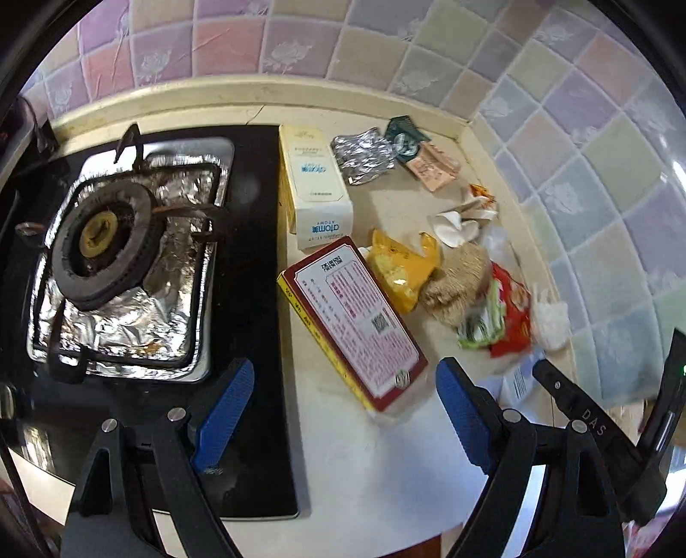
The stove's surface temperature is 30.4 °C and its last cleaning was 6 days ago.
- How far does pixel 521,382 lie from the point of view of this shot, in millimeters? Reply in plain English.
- 228 millimetres, roughly.
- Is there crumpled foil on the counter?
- Yes, there is a crumpled ball of foil on the counter.
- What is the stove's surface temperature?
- The stove's surface temperature is 30.4 °C.
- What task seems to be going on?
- The gripper seems to be clearing boxes and rubbish off a kitchen counter beside a stove.
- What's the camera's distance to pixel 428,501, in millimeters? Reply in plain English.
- The camera is 179 millimetres from pixel 428,501.
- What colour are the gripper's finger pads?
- Blue
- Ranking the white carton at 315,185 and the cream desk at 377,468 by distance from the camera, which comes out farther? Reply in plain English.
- Farther: the white carton
